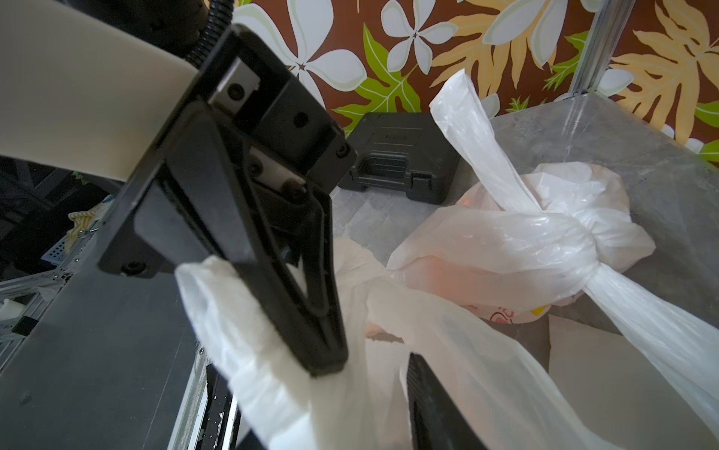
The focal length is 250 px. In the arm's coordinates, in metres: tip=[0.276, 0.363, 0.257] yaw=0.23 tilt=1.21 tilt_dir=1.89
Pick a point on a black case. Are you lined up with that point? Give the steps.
Black case: at (408, 160)
Going straight down, the gripper lands at: (359, 368)
Error right in the picture ≈ 0.048 m
Error up in the picture ≈ 0.355 m
Picture right, in the arm's axes = (cos(yaw), sin(yaw)) = (cos(0.23), sin(0.23)) = (0.974, 0.228)
Picture up, in the arm's axes = (-sin(yaw), cos(yaw)) = (-0.228, 0.974)
Move = error right * picture right + error up * picture up = 0.048 * (0.974, 0.228) + 0.355 * (-0.228, 0.974) = (-0.034, 0.357) m
New position = tip + move = (0.276, 0.363) + (-0.034, 0.357) = (0.242, 0.720) m
Distance to move = sqrt((-0.034)^2 + 0.357^2) = 0.359 m
Lined up (within 0.02 m)? 0.359 >= 0.02, so no
